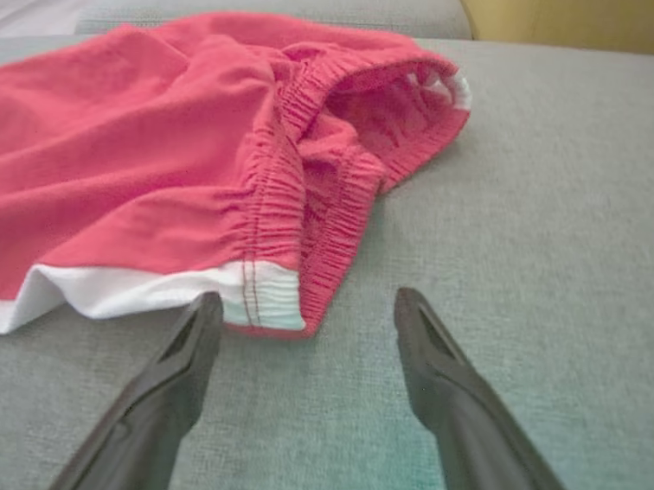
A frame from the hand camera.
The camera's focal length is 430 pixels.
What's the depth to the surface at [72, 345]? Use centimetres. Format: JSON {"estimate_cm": 14.6}
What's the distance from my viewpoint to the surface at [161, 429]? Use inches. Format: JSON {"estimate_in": 2.8}
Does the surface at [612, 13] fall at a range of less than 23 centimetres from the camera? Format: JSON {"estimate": false}
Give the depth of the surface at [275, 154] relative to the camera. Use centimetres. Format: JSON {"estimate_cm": 14.4}
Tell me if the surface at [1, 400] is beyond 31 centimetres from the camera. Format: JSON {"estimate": false}
